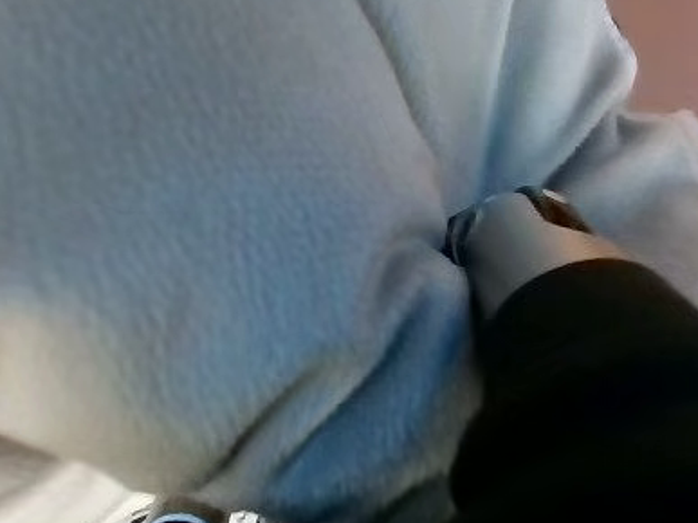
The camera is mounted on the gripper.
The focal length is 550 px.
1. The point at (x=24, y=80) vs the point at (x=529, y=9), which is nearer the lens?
the point at (x=24, y=80)
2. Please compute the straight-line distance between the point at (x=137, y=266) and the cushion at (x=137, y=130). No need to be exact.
13 mm
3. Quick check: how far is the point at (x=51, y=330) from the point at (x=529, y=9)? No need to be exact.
82 mm
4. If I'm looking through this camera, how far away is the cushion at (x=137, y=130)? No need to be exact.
54 mm
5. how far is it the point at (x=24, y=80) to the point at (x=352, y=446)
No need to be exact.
50 mm
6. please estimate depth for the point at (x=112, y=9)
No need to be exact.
54 mm
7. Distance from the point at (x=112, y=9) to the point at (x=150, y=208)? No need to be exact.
19 mm
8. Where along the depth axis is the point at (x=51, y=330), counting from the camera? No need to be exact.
52 mm
